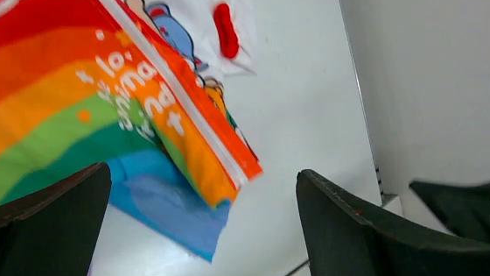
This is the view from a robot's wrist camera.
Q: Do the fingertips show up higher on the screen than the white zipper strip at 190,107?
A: No.
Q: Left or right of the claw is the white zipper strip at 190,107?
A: Hmm, left.
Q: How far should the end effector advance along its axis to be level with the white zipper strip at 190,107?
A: About 201 mm, forward only.
